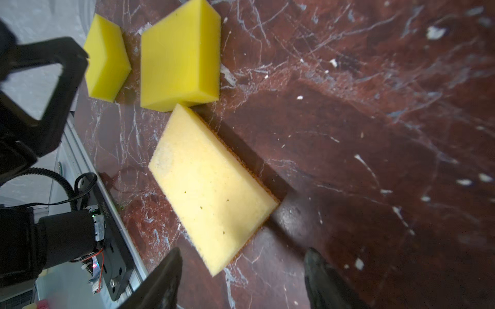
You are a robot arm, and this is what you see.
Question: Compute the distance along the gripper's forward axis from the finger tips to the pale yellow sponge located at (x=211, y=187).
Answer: Roughly 4.3 centimeters.

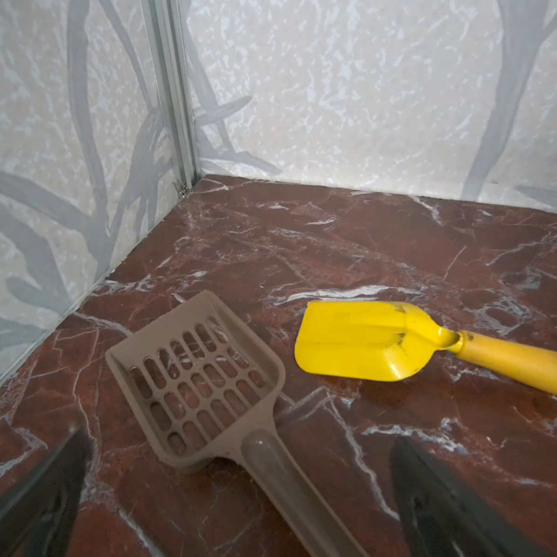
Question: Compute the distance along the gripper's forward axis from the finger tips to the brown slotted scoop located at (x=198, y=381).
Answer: Roughly 10.5 centimeters.

